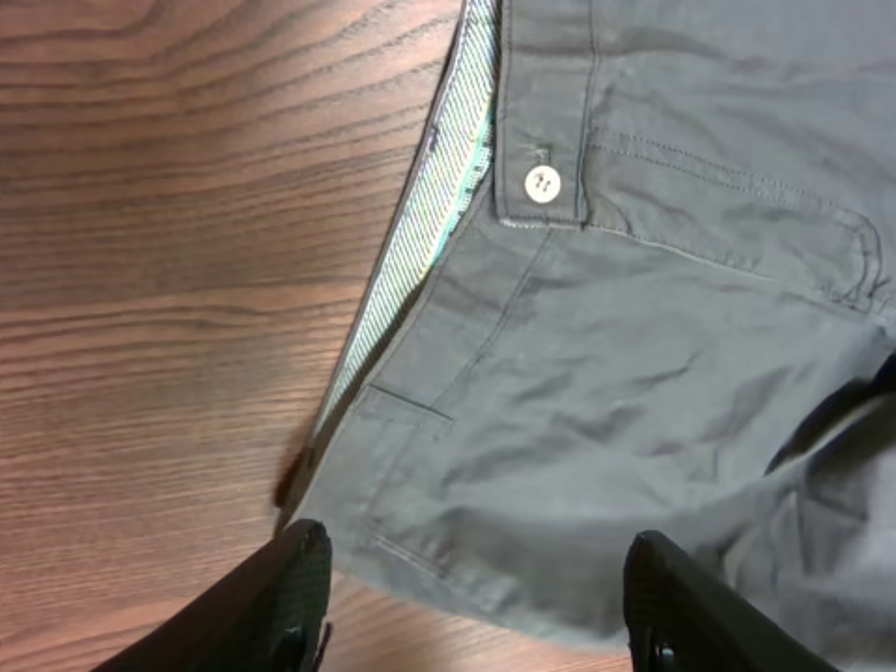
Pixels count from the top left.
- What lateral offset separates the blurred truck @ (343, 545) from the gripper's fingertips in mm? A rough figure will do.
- can't see any blurred truck
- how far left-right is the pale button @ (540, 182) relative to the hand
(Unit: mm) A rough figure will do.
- right 25 mm
